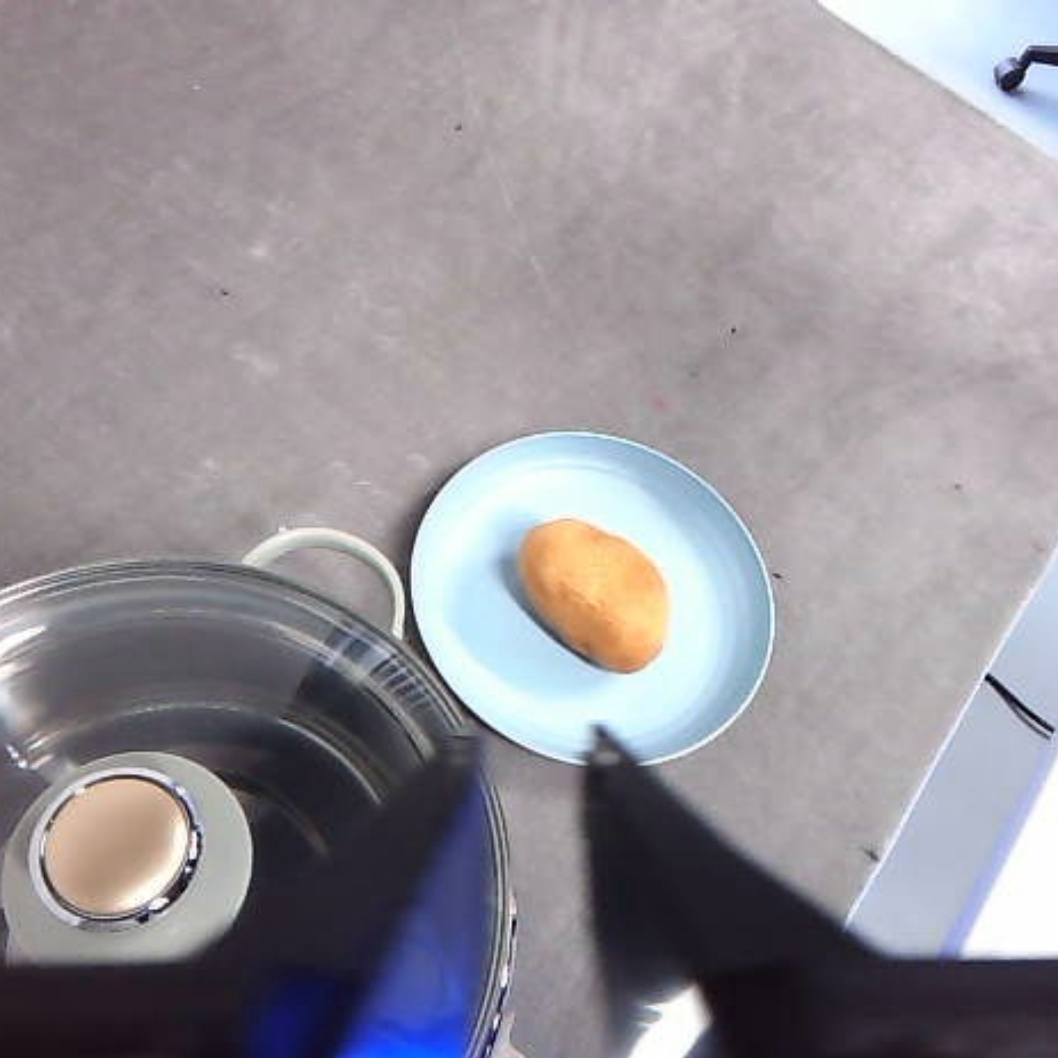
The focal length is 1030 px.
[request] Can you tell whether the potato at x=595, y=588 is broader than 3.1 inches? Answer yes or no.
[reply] No
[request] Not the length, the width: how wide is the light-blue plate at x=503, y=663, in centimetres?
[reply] 19.7 centimetres
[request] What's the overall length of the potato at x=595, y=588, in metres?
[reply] 0.092 metres
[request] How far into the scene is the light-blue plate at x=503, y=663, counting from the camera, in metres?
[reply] 0.541 metres
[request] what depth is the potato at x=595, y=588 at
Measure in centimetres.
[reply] 52.3 centimetres
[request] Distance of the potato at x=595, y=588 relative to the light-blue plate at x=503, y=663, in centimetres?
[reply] 6.4 centimetres
